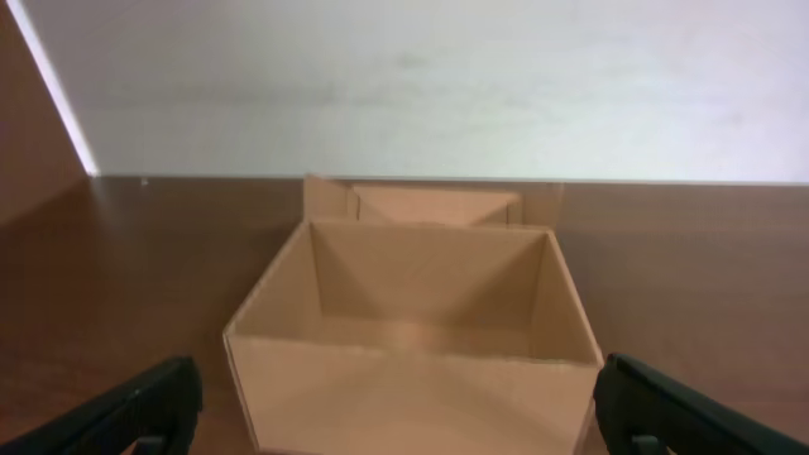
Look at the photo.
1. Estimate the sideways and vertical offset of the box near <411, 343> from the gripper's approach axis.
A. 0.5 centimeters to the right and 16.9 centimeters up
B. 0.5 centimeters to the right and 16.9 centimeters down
B
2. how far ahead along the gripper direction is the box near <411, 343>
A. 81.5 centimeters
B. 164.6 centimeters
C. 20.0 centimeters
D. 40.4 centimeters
C
